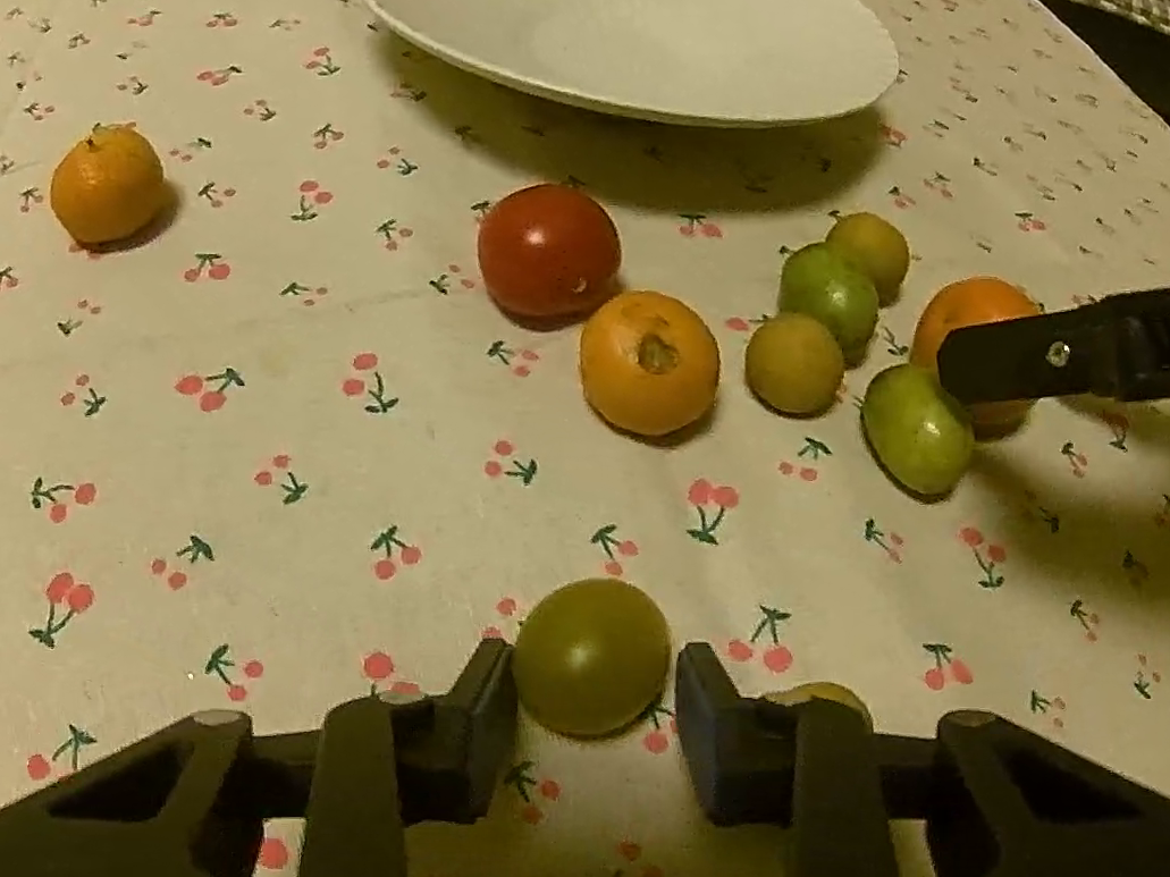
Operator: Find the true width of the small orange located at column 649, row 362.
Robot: 3.3 cm
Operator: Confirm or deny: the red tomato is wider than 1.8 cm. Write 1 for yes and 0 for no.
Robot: 1
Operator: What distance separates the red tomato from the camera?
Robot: 20.7 cm
